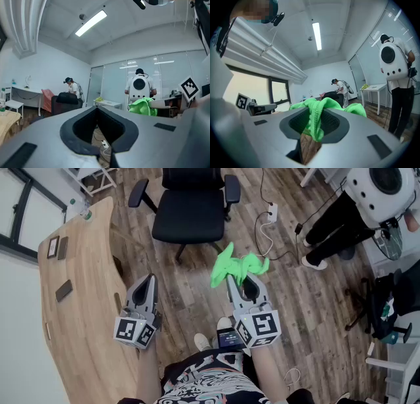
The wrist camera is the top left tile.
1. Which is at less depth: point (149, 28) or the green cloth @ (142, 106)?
green cloth @ (142, 106)
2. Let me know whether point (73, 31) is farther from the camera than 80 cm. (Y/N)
Y
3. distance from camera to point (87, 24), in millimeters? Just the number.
1315
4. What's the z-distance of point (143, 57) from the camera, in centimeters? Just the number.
198.2
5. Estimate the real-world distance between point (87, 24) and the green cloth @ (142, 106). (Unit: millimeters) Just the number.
2163
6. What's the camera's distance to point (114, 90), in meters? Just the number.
2.493
